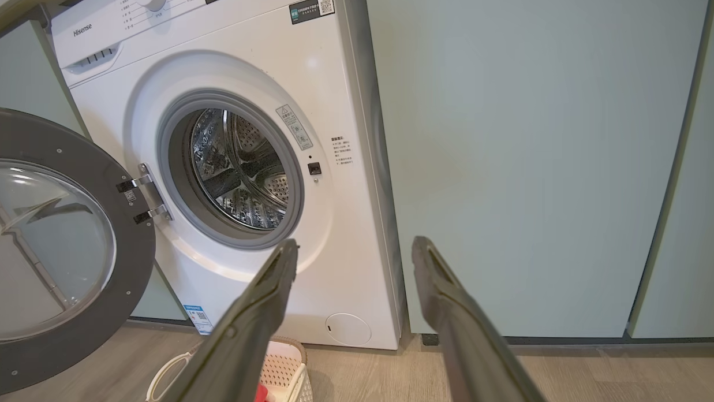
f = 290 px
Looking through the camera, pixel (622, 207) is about seventeen inches away.
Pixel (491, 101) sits sixteen inches from the camera.
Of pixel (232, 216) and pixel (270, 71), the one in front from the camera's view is pixel (270, 71).
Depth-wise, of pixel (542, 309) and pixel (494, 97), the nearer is pixel (494, 97).
